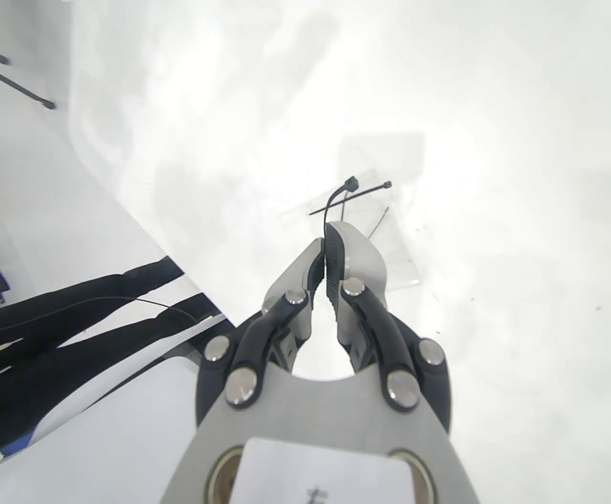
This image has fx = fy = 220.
Question: From where the camera sits, does the white table located at (476, 142) lie nearer than the spot at pixel (313, 252)? Return JSON.
Answer: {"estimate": false}

Question: i need the depth for the spot at pixel (481, 148)
Report lengths in centimeters. No need to be exact. Return JSON.
Answer: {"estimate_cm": 15}

Question: Looking at this photo, what's the depth of the spot at pixel (92, 477)? Report lengths in centimeters. No need to be exact. Return JSON.
Answer: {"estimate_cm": 22}

Question: How much distance separates the camera from the spot at pixel (573, 120)? Report lengths in centimeters. No need to be exact. Return JSON.
Answer: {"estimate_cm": 13}

